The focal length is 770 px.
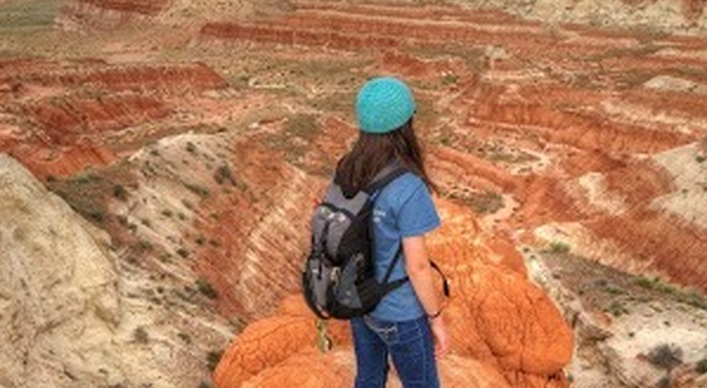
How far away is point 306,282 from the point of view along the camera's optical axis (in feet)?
17.6

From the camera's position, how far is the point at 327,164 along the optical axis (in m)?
45.8

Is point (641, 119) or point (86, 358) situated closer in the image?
point (86, 358)

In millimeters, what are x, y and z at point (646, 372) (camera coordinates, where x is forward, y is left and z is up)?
(19617, -7562, -4584)

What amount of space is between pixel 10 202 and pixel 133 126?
3512cm

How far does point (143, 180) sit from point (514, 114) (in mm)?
32763

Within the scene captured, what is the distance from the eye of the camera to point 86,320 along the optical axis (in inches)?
713

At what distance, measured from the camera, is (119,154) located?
3615 centimetres

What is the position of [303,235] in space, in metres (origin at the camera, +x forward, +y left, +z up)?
(35.85, 2.23, -1.88)

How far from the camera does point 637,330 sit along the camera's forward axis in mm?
22078

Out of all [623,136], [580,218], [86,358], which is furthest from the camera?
[623,136]

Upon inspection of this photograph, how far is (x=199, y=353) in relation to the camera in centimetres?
2017

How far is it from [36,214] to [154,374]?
15.2ft

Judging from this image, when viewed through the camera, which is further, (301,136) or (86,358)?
(301,136)

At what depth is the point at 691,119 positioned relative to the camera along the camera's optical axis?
46764 mm

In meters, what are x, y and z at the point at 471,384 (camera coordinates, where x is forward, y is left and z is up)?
(8.77, -1.35, -2.15)

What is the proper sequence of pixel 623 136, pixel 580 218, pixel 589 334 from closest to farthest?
1. pixel 589 334
2. pixel 580 218
3. pixel 623 136

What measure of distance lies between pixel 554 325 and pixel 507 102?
46845 millimetres

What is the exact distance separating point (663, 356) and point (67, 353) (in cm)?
1446

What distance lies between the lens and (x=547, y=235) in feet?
122

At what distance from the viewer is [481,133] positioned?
5564cm

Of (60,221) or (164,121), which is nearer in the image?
(60,221)

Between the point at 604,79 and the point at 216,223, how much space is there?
40.5 meters
